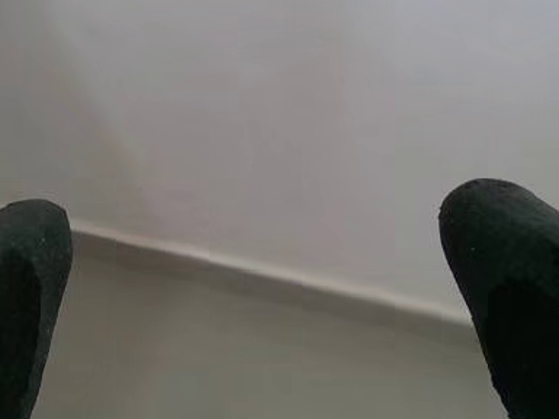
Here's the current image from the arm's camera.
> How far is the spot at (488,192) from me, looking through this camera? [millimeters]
97 mm
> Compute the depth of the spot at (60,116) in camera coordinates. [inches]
30.2 in
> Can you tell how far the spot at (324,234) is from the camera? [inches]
32.8 in
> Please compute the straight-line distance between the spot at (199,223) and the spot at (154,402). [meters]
0.249 m
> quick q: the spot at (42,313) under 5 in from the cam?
yes
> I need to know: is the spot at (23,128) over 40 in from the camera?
no
